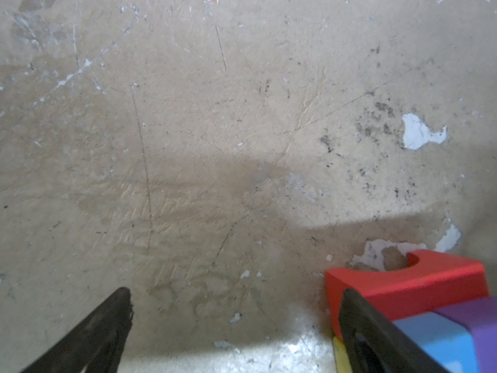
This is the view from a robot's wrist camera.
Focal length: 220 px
Counting the red block at <441, 280> and the yellow block at <341, 364>, how many lie further left in the image than the yellow block at <341, 364>: none or one?
a. one b. none
b
After mirroring the image horizontally, which of the two has the larger x coordinate, the yellow block at <341, 364> or the red block at <441, 280>?
a. the yellow block b. the red block
a
